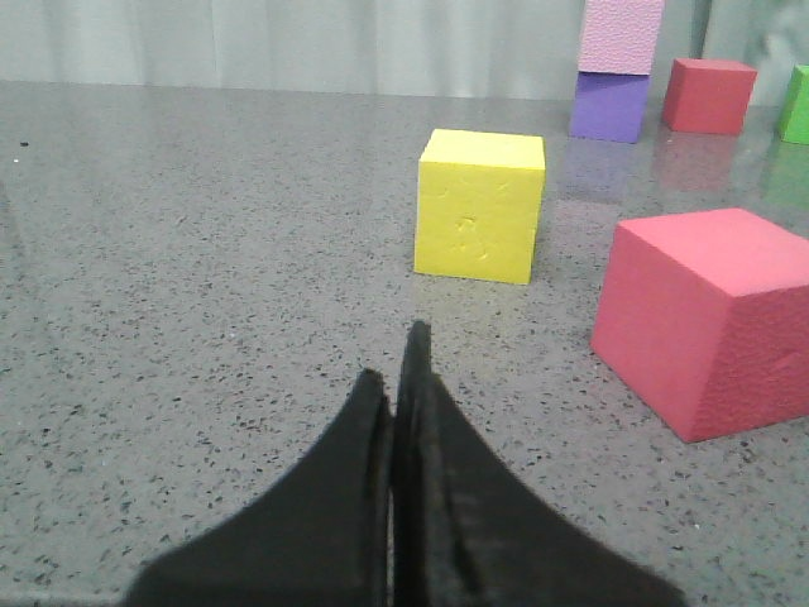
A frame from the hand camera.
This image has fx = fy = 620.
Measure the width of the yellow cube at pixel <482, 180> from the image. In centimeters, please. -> 5.8 centimetres
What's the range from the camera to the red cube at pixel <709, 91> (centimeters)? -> 58.3 centimetres
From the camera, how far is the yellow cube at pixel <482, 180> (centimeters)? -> 29.6 centimetres
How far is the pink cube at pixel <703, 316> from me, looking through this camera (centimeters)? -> 20.3 centimetres
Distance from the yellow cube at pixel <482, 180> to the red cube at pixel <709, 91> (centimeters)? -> 39.9 centimetres
